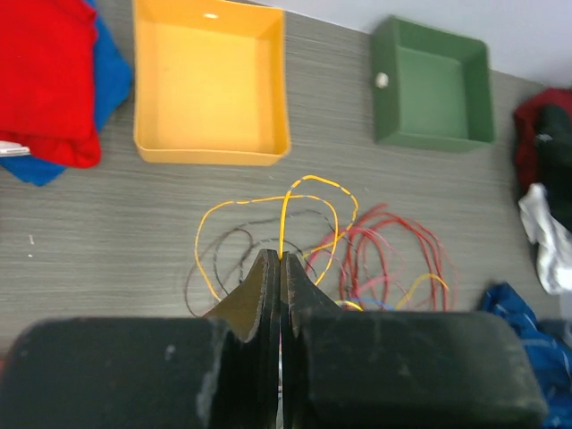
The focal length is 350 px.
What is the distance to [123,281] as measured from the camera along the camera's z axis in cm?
41.3

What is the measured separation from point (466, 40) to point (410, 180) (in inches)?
10.01

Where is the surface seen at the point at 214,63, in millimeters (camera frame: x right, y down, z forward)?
(-99, -212, 482)

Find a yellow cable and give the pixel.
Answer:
(283, 212)

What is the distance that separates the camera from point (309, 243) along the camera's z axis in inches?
19.62

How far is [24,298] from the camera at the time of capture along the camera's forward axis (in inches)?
14.90

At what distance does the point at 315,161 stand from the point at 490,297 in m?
0.371

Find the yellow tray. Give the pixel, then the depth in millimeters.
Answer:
[211,156], 429 millimeters

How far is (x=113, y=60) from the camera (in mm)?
392

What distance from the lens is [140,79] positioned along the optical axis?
1.397ft

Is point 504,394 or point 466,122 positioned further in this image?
point 466,122

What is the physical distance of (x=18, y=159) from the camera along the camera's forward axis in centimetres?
37.6

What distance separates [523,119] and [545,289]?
1.046 feet

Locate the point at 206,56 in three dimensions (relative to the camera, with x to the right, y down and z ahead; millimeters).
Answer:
(-110, -219, 480)

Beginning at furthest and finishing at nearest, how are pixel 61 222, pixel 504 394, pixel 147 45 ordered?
1. pixel 147 45
2. pixel 61 222
3. pixel 504 394

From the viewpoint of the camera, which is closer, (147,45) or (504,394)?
(504,394)

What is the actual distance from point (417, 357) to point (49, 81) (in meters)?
0.427

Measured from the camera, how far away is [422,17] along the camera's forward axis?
1.763ft

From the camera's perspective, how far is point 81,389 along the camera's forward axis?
0.098 ft
